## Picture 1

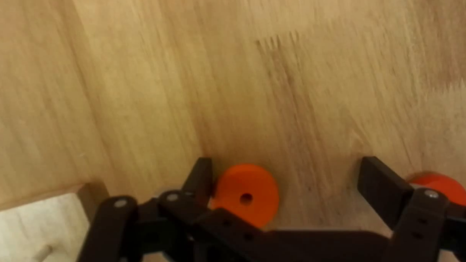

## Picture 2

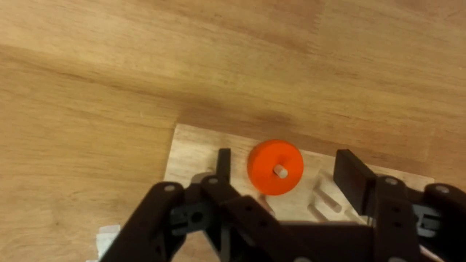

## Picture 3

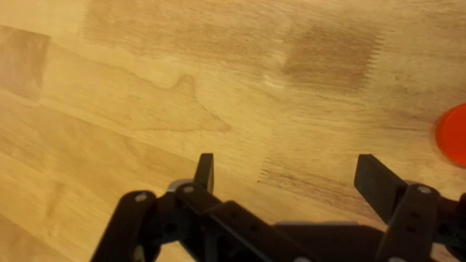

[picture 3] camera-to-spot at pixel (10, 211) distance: 13.0 in
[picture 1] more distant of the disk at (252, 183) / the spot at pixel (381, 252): The disk at (252, 183)
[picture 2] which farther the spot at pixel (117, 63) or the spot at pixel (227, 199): The spot at pixel (117, 63)
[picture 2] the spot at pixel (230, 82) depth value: 6.7 in
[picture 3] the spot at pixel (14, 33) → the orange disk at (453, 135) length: 17.3 in
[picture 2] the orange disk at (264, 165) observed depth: 6.4 in
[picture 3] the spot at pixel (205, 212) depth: 3.7 in
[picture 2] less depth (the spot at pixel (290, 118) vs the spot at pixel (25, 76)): The spot at pixel (25, 76)
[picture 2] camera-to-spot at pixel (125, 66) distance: 6.0 in
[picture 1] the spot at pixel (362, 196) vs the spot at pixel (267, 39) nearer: The spot at pixel (267, 39)
